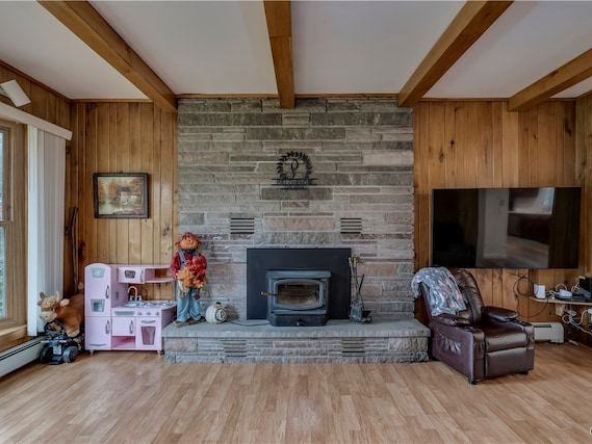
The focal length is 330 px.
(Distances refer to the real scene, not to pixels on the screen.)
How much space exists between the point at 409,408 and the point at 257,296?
184 centimetres

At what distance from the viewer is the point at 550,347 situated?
141 inches

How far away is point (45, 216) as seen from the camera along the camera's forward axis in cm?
330

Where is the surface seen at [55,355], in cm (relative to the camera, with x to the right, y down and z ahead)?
(-234, 130, 324)

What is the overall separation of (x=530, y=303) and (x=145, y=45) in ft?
15.4

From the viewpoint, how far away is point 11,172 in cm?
316

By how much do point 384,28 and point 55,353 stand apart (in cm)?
410

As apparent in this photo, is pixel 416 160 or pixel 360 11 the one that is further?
pixel 416 160

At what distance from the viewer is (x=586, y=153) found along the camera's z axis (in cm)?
368

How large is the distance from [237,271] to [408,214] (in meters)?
2.01

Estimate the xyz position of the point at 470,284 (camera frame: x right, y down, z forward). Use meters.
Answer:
(1.82, 0.65, 3.43)

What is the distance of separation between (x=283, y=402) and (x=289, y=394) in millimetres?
131

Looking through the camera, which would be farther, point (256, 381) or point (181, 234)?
point (181, 234)

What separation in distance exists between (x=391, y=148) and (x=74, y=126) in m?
3.62

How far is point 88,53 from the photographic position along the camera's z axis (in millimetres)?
2735

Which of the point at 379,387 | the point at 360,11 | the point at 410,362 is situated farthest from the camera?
the point at 410,362

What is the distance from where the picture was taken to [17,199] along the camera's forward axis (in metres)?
3.20

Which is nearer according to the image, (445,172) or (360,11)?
(360,11)

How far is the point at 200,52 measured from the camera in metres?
2.72

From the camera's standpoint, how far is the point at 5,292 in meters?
3.11

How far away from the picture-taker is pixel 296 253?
12.0 feet

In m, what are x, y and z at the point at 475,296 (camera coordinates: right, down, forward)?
(1.85, 0.77, 3.37)

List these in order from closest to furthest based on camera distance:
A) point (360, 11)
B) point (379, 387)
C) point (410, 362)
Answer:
point (360, 11) < point (379, 387) < point (410, 362)
